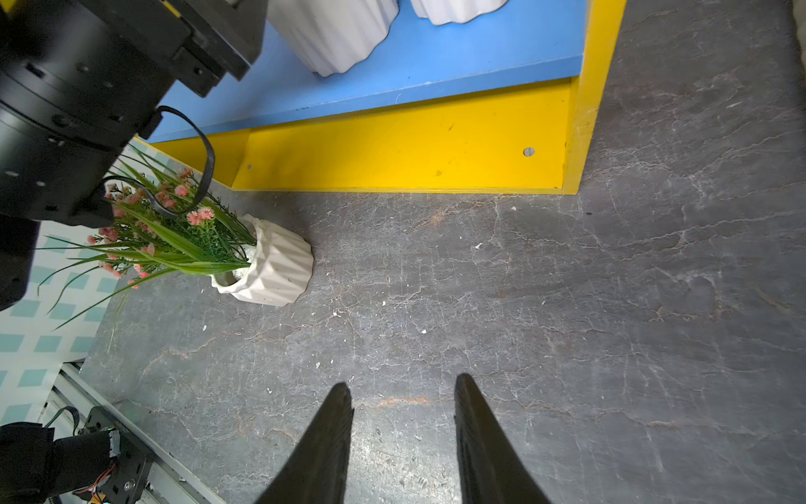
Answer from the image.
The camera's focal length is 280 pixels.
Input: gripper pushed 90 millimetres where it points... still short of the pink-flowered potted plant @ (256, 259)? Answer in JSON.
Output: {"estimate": true}
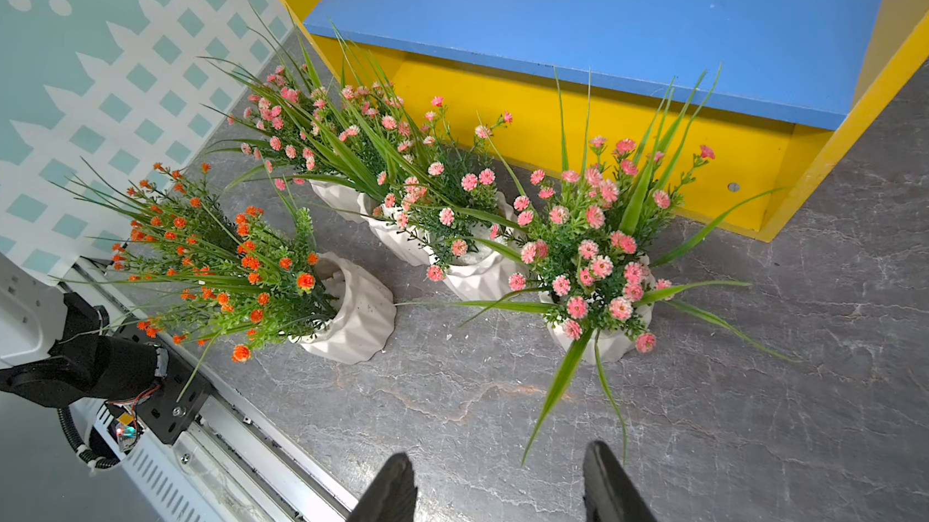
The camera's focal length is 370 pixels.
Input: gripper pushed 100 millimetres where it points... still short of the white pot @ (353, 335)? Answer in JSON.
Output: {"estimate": true}
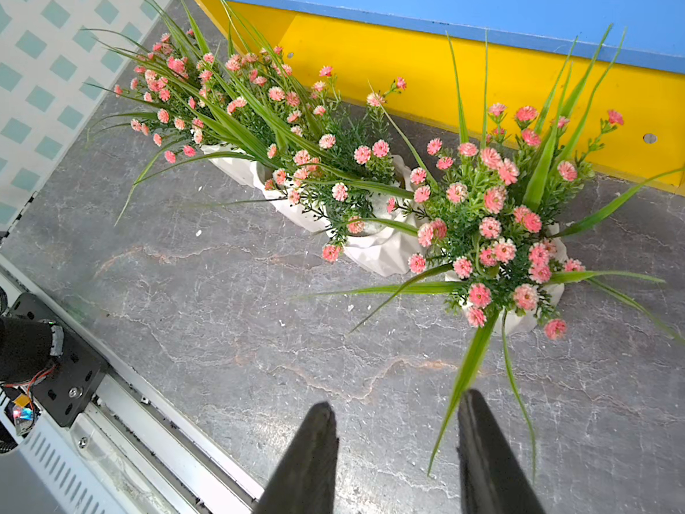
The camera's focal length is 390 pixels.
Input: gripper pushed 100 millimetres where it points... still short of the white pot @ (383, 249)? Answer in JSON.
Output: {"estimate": true}
